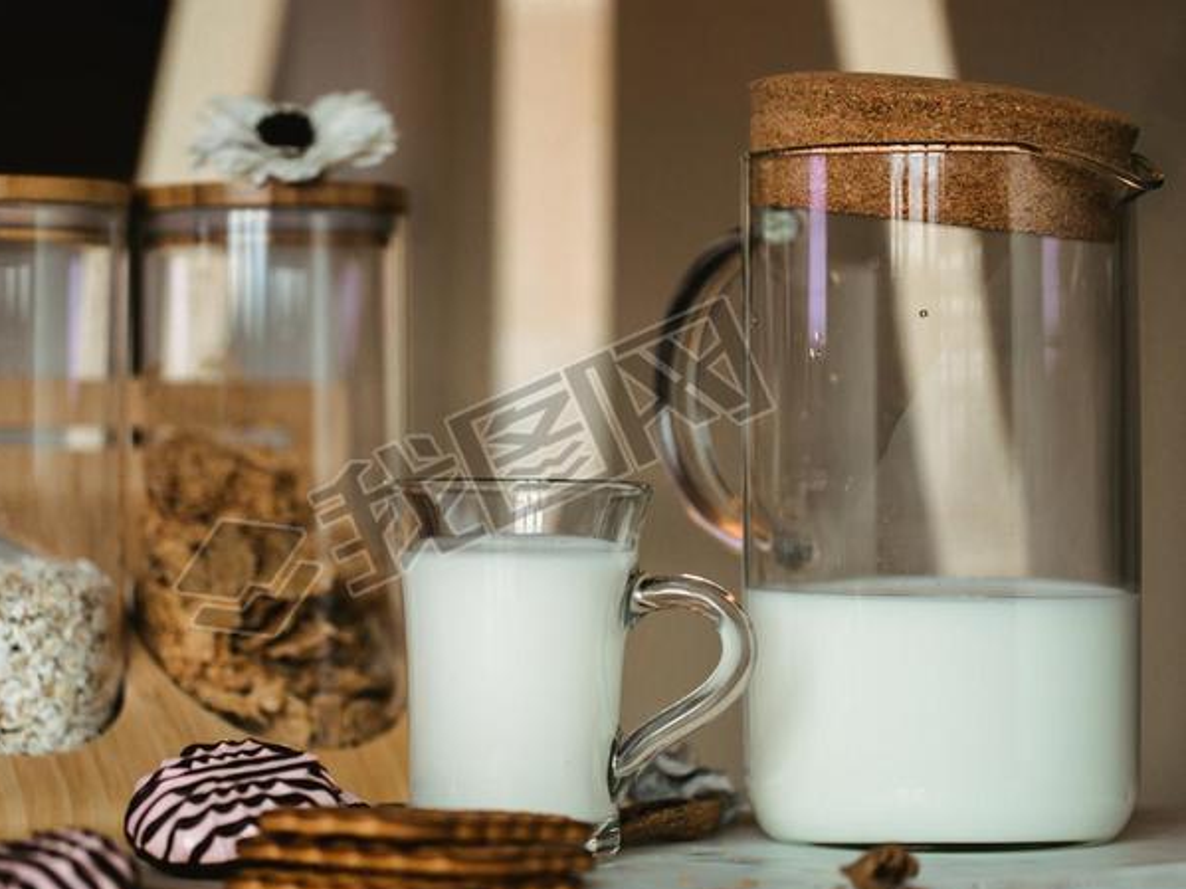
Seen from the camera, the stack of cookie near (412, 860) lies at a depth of 73.4 cm.
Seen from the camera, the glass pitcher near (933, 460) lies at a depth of 84.4 cm.
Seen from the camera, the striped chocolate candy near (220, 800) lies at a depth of 79.8 cm.
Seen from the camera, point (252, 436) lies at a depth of 103.9 cm.
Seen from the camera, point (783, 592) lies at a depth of 84.6 cm.
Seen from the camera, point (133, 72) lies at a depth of 117.1 cm.
